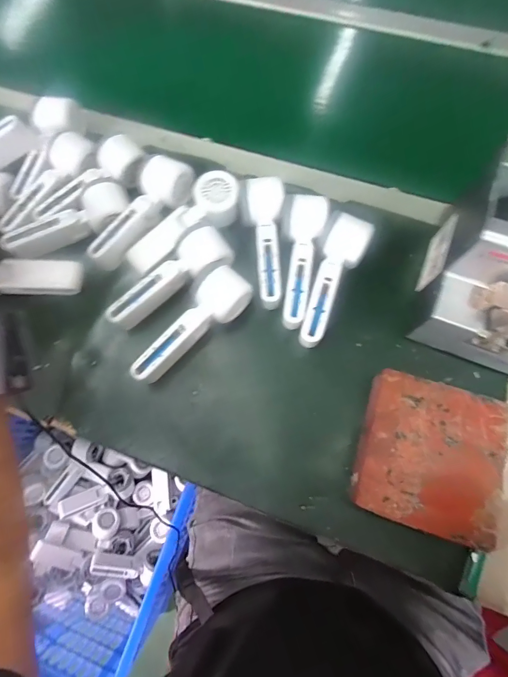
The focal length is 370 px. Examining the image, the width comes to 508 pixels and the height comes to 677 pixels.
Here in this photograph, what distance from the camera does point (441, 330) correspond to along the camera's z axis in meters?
0.39

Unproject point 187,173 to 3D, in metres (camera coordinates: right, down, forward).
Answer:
(-0.086, -0.213, 0.471)

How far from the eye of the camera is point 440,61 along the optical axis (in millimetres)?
952

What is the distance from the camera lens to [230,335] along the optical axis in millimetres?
459

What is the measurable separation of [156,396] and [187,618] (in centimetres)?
31.9

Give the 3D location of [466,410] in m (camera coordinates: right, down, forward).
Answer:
(0.214, 0.073, 0.390)

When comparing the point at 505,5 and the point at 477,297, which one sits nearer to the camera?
the point at 477,297

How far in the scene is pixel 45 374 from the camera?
44.5 centimetres

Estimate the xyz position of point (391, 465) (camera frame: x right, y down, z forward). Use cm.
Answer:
(13.4, 12.5, 37.8)

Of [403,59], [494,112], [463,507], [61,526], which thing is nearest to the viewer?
[463,507]

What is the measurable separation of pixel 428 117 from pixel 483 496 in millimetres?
1087

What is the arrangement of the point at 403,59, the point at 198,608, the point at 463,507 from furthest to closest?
the point at 403,59 > the point at 198,608 > the point at 463,507

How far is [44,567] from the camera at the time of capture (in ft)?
2.58

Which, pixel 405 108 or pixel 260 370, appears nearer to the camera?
pixel 260 370

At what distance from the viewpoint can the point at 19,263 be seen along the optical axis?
1.500 feet

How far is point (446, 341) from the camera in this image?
0.41 m

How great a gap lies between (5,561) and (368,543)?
33.3 cm

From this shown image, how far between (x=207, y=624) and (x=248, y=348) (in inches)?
12.73

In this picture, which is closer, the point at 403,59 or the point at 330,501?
the point at 330,501

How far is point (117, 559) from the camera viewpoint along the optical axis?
819 millimetres

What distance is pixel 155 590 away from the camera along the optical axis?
0.66 meters

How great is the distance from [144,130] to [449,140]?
91.5 cm

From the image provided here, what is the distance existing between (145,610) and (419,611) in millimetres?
448
